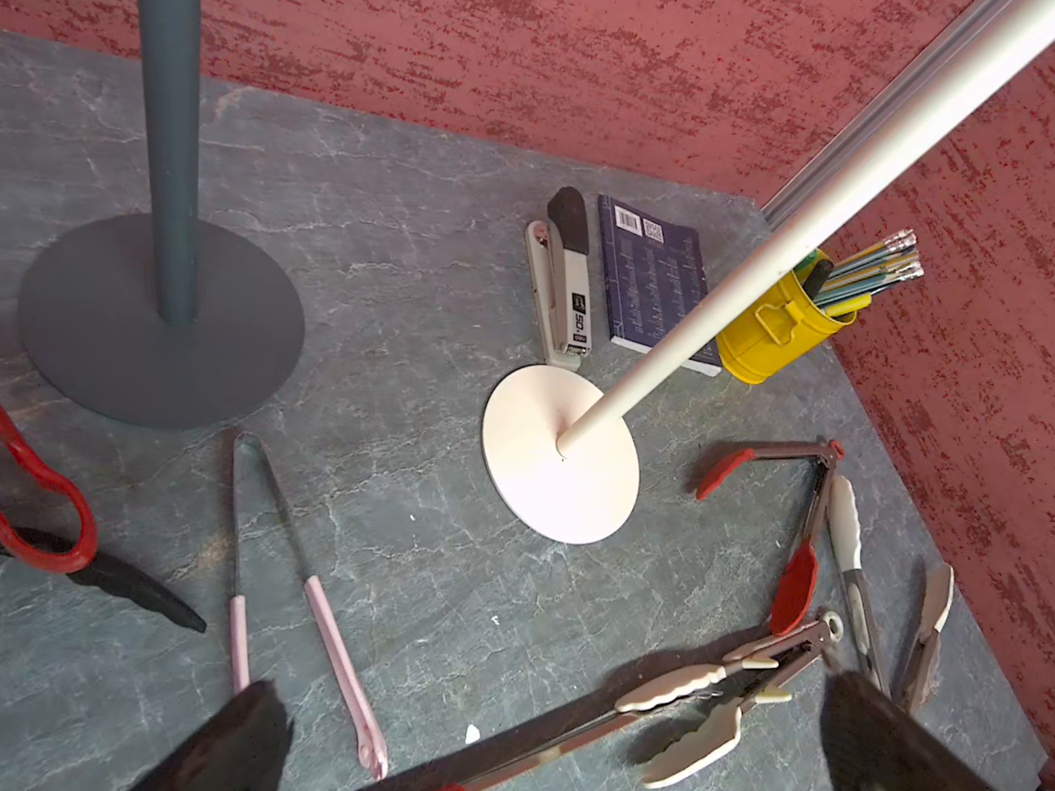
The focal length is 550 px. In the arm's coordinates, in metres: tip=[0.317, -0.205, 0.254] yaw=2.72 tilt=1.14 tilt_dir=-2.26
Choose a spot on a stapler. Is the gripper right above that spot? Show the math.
Stapler: pixel (558, 241)
Spot straight below the gripper: (314, 761)
Error right in the image ~ 0.111 m
Error up in the image ~ 0.357 m
Image right, in the arm's axes = (cos(yaw), sin(yaw)) = (cos(2.72), sin(2.72)) = (-0.912, 0.409)
Image up, in the arm's axes = (-sin(yaw), cos(yaw)) = (-0.409, -0.912)
Move = error right * image right + error up * image up = 0.111 * (-0.912, 0.409) + 0.357 * (-0.409, -0.912) = (-0.247, -0.280) m
New position = tip + move = (0.317, -0.205) + (-0.247, -0.280) = (0.070, -0.485) m
Length of the move = sqrt((-0.247)**2 + (-0.280)**2) = 0.373 m
Lined up (within 0.02 m)? 0.373 >= 0.02, so no
